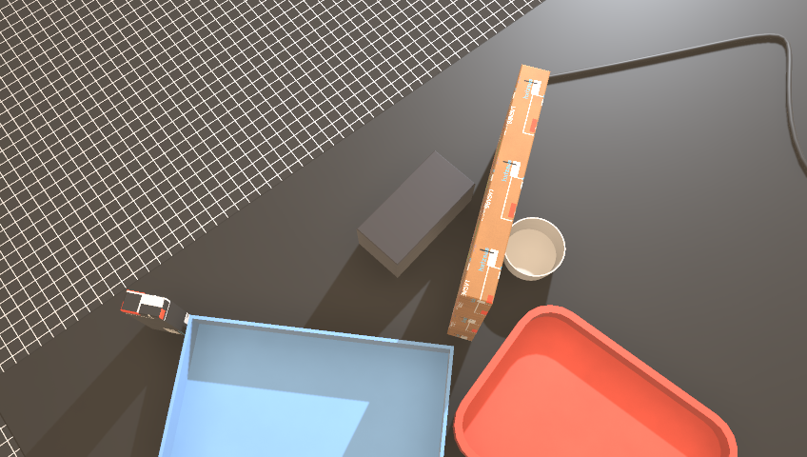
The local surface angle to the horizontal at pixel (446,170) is 0°.
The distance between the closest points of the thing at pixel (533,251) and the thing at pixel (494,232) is 0.4 cm.
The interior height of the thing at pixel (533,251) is 2.3 cm.
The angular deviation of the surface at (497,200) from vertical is 90°.
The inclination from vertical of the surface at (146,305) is 90°.
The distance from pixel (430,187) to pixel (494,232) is 14.2 cm.
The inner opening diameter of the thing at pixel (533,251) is 5.5 cm.
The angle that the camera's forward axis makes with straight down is 19°.
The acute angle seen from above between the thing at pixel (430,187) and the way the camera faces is 42°.
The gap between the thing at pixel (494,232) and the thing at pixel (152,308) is 23.4 cm.
